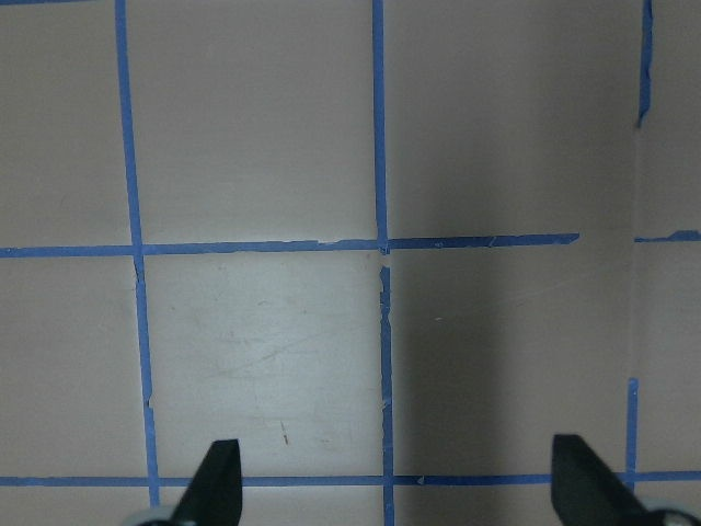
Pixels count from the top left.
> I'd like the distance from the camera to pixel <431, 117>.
47.1 centimeters
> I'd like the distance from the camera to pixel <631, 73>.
46.2 centimeters
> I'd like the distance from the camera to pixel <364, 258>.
48.8 centimeters
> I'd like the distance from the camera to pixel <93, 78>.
47.6 centimeters
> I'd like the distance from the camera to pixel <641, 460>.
50.3 centimeters
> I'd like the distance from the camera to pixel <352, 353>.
49.9 centimeters
